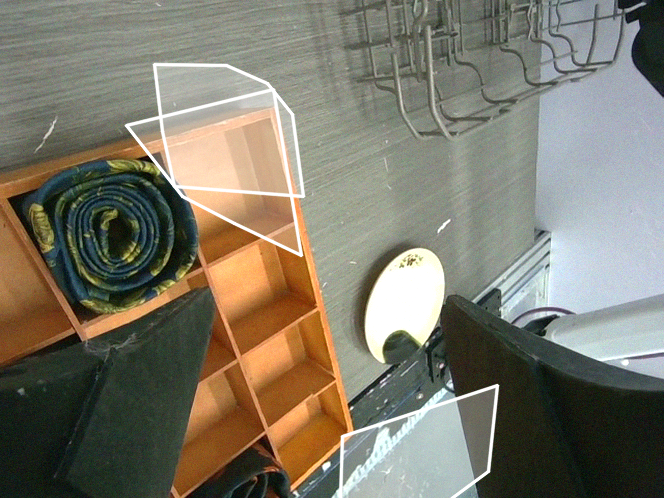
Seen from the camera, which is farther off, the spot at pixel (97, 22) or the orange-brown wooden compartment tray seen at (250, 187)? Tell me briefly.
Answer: The orange-brown wooden compartment tray seen at (250, 187) lies farther out.
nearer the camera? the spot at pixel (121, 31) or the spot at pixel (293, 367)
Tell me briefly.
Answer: The nearer one is the spot at pixel (121, 31).
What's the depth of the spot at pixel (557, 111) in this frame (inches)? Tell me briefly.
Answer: I'd estimate 27.3 in.
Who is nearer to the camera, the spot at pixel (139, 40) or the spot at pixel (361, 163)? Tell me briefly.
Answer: The spot at pixel (139, 40) is closer to the camera.
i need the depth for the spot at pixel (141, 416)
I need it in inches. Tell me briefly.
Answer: 3.7 in from the camera.
